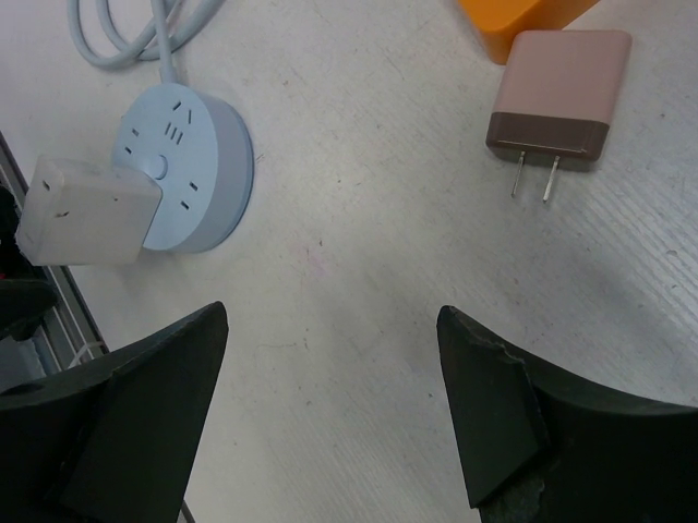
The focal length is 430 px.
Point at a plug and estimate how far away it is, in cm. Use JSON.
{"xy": [81, 214], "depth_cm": 22.3}
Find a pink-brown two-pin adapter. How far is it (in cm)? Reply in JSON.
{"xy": [558, 104], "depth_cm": 15.2}
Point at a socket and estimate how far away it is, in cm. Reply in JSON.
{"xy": [197, 163], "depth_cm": 24.0}
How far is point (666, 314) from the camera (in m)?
0.158
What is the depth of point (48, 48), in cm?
37.5
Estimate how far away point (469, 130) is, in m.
0.194
